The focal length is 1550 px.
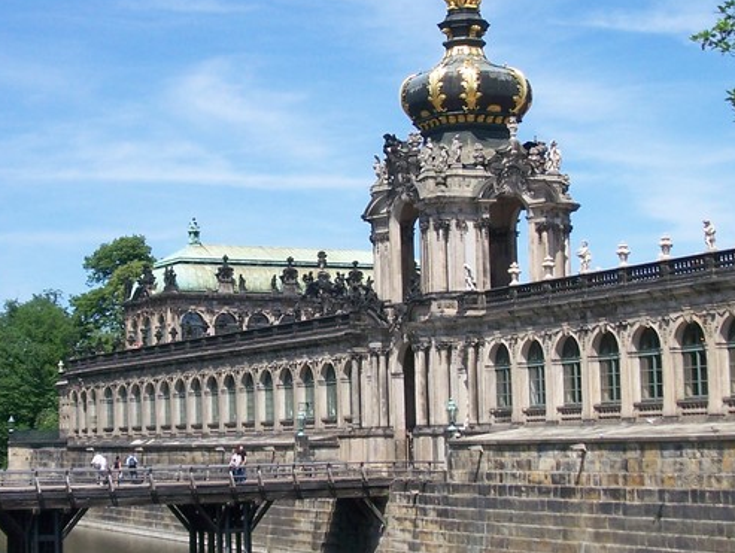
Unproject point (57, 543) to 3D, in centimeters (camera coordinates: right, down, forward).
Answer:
(-999, 859, 5025)

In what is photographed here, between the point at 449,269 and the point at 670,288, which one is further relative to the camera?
the point at 449,269

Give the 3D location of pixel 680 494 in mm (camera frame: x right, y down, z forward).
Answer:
(8223, 5711, 40874)

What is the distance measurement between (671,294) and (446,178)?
14.1 metres

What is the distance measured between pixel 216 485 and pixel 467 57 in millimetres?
19370

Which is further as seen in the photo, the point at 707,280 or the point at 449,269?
the point at 449,269

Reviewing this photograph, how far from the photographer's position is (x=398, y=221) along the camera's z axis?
196 ft

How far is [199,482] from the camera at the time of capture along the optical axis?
52384 millimetres

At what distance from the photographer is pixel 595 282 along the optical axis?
48.1 metres

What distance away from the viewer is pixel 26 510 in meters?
49.3

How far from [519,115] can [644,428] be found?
62.3 feet

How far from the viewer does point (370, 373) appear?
60.2m

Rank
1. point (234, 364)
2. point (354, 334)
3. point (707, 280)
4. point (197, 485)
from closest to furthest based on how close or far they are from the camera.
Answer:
point (707, 280) < point (197, 485) < point (354, 334) < point (234, 364)

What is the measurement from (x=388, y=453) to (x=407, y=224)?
30.0ft

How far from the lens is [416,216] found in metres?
60.3

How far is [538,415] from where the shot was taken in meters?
51.2

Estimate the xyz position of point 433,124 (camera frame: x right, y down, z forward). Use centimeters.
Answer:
(253, -587, 5970)

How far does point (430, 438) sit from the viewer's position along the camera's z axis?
177 feet

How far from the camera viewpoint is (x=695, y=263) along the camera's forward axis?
4398 centimetres

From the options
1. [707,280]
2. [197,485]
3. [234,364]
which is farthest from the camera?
[234,364]

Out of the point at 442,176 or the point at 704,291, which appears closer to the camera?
the point at 704,291

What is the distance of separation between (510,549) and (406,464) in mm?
7967

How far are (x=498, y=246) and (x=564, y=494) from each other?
18.0m
